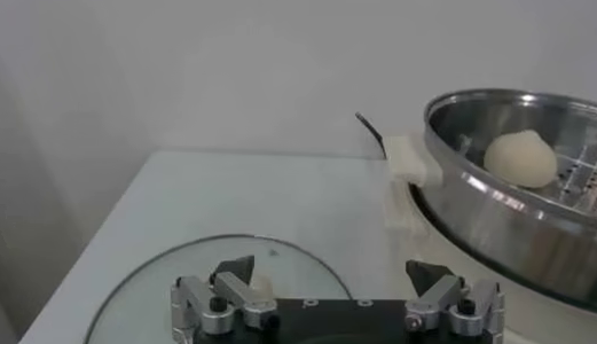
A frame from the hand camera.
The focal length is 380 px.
In camera coordinates, point <434, 213> has a depth of 34.3 centimetres.
Depth-wise, of point <102, 81> and point <456, 154>, the nearer is point <456, 154>.
In camera coordinates, point <489, 130> has a depth of 45.1 centimetres.
From the viewpoint, point <21, 274> is farther than point <375, 123> by approximately 17.0 centimetres.
